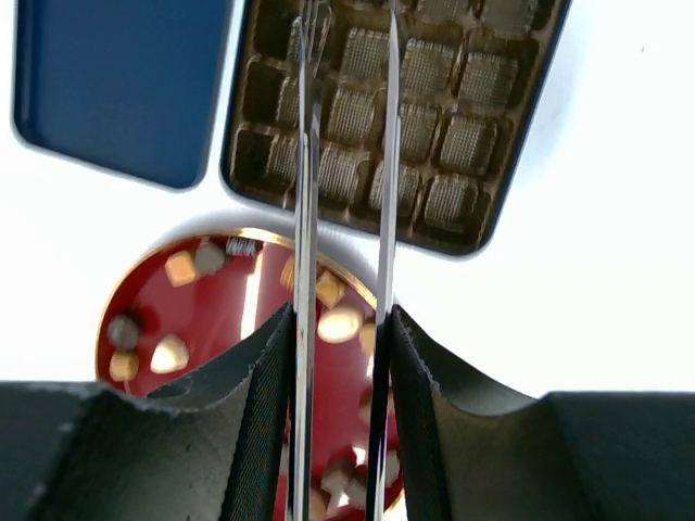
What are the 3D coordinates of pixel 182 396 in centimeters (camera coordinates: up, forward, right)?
(-2.3, 7.0, -2.7)

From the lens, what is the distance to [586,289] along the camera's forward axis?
301mm

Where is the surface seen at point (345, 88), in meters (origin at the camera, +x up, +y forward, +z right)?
(0.122, 0.301, -0.002)

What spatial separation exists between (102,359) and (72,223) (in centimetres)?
12.9

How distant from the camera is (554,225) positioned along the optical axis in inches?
11.68

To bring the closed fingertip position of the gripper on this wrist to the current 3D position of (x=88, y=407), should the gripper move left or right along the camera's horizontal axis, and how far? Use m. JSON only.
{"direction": "left", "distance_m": 0.018}

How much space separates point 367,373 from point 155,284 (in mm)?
203

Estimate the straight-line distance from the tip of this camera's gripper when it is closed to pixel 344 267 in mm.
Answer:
190

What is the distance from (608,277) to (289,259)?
9.03 inches

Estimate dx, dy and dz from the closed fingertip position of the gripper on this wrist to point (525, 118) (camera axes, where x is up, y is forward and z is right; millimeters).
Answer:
(97, 88, 101)

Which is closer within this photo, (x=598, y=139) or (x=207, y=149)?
(x=598, y=139)

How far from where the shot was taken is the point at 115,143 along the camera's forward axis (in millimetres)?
361

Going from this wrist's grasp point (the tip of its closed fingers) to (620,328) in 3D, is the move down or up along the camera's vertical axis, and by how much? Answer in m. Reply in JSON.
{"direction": "down", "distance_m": 0.031}

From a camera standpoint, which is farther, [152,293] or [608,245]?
[152,293]

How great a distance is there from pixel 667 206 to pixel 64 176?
18.91 inches

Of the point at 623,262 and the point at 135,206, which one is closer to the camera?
the point at 623,262

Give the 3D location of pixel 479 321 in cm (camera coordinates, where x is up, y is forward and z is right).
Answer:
(-4.7, 32.4, 9.9)

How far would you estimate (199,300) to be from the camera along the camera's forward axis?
0.372m

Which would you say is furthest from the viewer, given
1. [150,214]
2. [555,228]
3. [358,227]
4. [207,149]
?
[150,214]

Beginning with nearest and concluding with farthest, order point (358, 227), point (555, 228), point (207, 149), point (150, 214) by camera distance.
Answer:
point (358, 227) → point (555, 228) → point (207, 149) → point (150, 214)

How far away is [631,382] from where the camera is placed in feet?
1.012

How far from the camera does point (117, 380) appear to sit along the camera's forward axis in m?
0.401

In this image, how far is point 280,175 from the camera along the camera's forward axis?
318 mm

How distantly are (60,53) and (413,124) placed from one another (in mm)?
304

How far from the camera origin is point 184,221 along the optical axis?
36.2 cm

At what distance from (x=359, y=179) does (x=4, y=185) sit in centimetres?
34.9

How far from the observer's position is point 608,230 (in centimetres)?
28.9
